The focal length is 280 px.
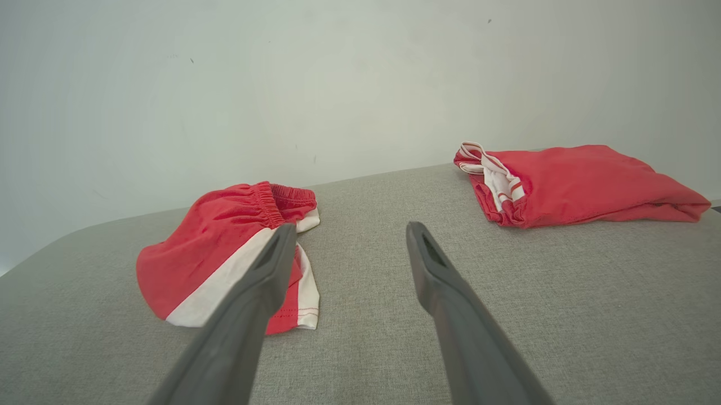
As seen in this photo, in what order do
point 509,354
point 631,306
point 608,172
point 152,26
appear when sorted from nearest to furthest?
point 509,354, point 631,306, point 608,172, point 152,26

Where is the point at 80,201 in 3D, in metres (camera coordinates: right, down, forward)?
(-0.740, -0.055, 0.693)

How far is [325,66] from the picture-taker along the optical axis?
532mm

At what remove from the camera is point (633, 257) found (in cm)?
22.6

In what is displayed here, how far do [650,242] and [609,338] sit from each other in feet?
0.42

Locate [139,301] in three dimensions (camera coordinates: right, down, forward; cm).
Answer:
(-23.4, 8.4, 28.3)

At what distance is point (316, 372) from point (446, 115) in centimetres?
54.5

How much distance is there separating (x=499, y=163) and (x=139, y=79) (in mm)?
702

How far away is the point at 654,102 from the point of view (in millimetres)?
542

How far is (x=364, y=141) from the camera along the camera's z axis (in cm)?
60.0

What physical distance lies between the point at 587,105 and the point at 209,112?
0.80 m

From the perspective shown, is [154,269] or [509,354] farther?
[154,269]

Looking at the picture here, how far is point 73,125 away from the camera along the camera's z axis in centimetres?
59.8

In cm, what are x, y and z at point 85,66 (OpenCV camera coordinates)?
(-57.6, -32.8, 53.9)

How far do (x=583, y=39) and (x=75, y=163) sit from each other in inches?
45.43

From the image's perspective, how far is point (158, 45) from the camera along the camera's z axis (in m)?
0.52

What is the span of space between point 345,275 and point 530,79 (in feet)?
1.83

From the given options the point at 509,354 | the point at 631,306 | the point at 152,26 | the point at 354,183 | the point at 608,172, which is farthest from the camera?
the point at 152,26

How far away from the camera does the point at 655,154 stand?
59.6 cm

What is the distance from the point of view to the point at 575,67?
519 millimetres

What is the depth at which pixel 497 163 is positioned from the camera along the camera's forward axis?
318 millimetres

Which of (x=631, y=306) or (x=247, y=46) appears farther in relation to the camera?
(x=247, y=46)

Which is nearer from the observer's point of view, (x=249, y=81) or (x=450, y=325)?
(x=450, y=325)
